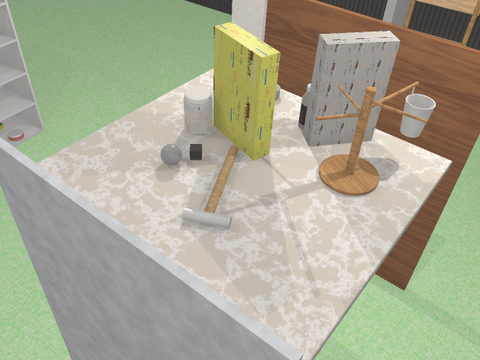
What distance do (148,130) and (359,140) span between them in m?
0.587

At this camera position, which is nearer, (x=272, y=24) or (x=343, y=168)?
(x=343, y=168)

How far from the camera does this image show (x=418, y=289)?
2.028 meters

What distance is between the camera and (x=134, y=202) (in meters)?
1.088

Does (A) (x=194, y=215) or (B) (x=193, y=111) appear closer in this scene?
(A) (x=194, y=215)

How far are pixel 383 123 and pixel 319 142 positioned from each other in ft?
1.609

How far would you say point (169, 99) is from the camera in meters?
1.438

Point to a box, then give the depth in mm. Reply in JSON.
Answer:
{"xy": [244, 88], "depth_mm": 1132}

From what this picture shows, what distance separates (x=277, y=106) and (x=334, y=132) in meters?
0.242

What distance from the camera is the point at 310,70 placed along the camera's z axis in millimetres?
1741

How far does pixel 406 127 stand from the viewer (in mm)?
1159

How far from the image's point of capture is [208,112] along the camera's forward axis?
1.264m

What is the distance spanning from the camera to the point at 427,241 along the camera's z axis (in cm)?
180.3

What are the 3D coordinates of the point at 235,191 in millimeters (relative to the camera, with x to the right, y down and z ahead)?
(-12, 29, 1133)

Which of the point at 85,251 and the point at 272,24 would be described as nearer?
the point at 85,251

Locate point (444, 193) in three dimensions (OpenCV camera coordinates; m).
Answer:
(0.735, 0.047, 1.646)

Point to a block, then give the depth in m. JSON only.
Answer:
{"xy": [196, 152], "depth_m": 1.200}

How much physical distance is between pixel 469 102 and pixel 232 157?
0.792 meters

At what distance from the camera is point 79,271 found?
108.6cm
